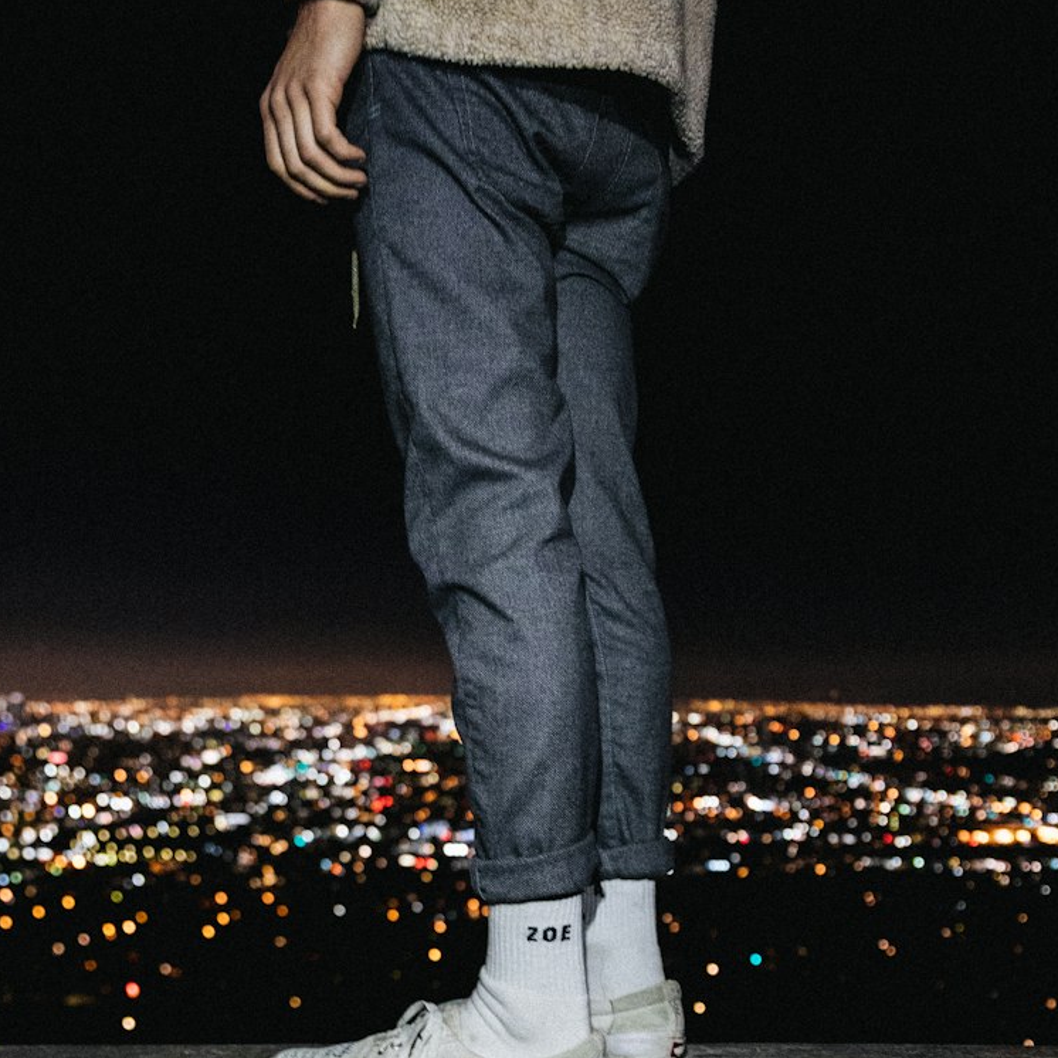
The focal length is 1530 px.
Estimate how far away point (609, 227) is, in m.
1.52
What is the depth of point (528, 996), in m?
1.29
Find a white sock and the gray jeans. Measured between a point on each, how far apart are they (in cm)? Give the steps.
White sock: at (529, 983), depth ≈ 129.6 cm
Gray jeans: at (525, 438), depth ≈ 131.3 cm
Gap across the image ≈ 46.3 cm
Depth gap = 131.3 − 129.6 = 1.7 cm
Straight-line distance = √(gap across the image² + depth gap²) = √(46.3² + 1.7²) = 46.3 cm
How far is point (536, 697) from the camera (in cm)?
128.0
